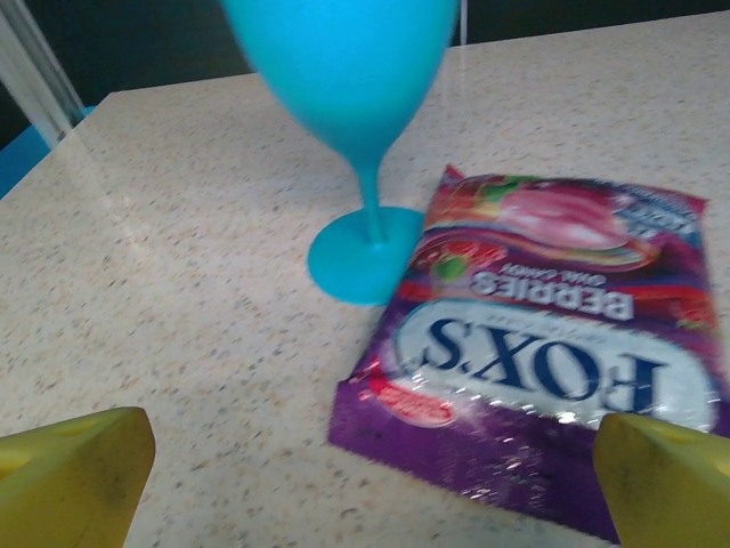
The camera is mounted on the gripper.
Give an estimate of the distance between point column 427, row 109 and point column 611, row 372. Use centimeters. -> about 26.4 centimetres
Give an estimate of the distance between point column 540, row 443 and point column 259, row 277. Use centimeters. -> about 15.5 centimetres
Give an estimate of the distance between point column 440, row 208 and point column 603, row 304. Use centimeters. -> about 8.4 centimetres
Can you tell how far point column 440, row 208 is from the camera (centimeters)? -> about 20.9 centimetres
Figure out whether point column 259, row 277 or point column 427, row 109 is nearer the camera. -> point column 259, row 277
